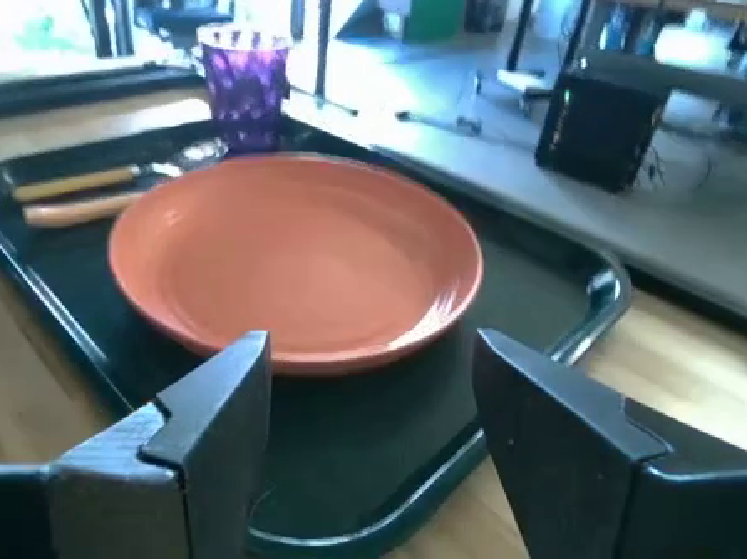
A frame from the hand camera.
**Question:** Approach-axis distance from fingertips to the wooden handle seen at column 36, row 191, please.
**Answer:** The wooden handle seen at column 36, row 191: 354 mm.

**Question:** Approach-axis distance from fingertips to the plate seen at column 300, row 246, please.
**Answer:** The plate seen at column 300, row 246: 301 mm.

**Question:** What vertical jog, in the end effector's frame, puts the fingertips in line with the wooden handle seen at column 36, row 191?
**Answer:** Shift 51 mm down.

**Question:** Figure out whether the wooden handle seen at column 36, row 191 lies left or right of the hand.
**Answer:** The answer is left.

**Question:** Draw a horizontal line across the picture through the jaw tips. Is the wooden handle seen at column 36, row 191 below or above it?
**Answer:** In the picture, the wooden handle seen at column 36, row 191 is above the jaw tips.

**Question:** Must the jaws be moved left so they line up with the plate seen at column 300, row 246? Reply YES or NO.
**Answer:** YES

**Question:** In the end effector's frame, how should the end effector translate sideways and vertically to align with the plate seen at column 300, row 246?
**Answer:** The gripper should go 32 mm left and 82 mm down.

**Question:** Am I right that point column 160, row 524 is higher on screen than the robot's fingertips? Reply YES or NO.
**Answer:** NO.

